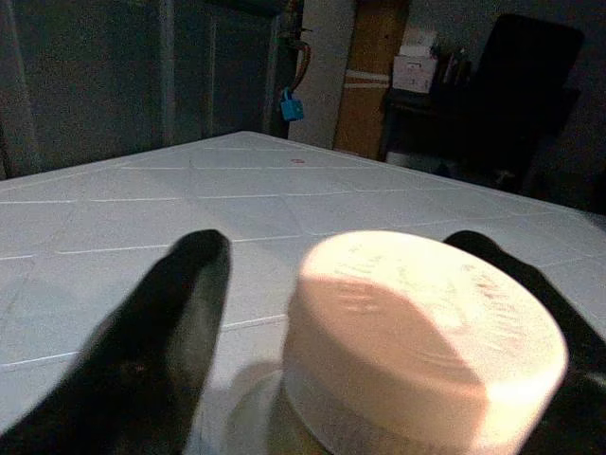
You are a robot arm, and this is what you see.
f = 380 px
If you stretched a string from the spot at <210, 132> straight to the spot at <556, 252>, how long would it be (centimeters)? approximately 56.5 centimeters
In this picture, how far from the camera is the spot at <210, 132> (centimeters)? approximately 70.5 centimeters
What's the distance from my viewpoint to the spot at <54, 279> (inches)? approximately 9.7 inches
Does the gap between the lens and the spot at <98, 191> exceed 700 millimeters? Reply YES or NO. NO
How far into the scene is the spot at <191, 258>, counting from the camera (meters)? approximately 0.083 meters
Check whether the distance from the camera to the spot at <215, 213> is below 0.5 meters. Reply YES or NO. YES
